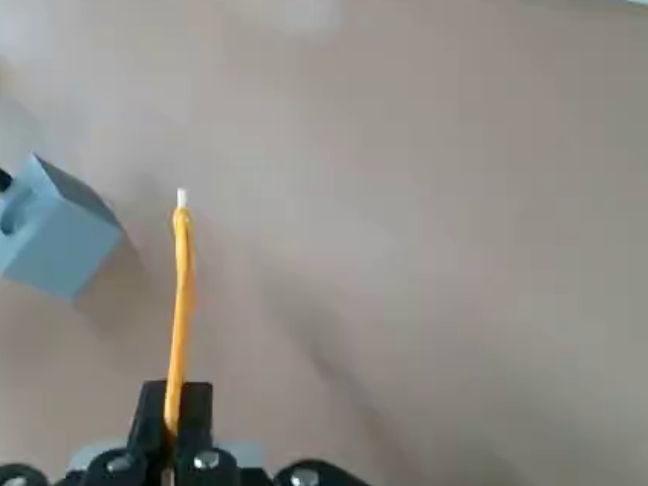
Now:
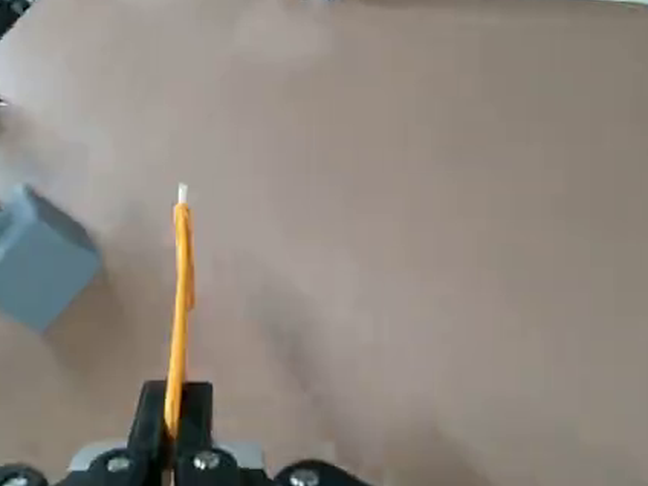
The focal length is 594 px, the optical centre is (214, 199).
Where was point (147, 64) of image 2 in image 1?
[135, 15]
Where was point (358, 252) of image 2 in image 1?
[382, 235]
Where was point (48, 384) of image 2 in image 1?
[84, 348]
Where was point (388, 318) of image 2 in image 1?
[416, 298]
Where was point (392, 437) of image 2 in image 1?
[426, 403]
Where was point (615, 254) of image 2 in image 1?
[616, 250]
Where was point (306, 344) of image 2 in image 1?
[340, 319]
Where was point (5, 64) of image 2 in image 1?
out of view
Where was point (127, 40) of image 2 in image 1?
out of view
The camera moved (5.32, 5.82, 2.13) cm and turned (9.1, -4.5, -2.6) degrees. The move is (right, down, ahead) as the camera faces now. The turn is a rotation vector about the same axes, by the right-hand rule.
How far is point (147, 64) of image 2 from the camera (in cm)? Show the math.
Match in image 1: (135, 15)
Lens distortion: small
With the camera's turn undone = (135, 15) rotated by (-9.1, 4.5, 2.6) degrees = (190, 113)
Parallax in y = 113 - 64 = 49 px
Pixels from centre = 113 - 199 = -86 px
Depth = (focal length · move down - pixels from centre · move ahead) / parallax = (594 · 5.82 - (-86) · 2.13) / 49 = (3457.08 - (-183.18)) / 49 = 3640.26 / 49 = 74.3 cm
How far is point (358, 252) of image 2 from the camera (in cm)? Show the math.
Match in image 1: (382, 235)
Lens distortion: small
With the camera's turn undone = (382, 235) rotated by (-9.1, 4.5, 2.6) degrees = (434, 343)
Parallax in y = 343 - 252 = 91 px
Pixels from centre = 343 - 199 = 144 px
Depth = (focal length · move down - pixels from centre · move ahead) / parallax = (594 · 5.82 - 144 · 2.13) / 91 = (3457.08 - 306.72) / 91 = 3150.36 / 91 = 34.6 cm
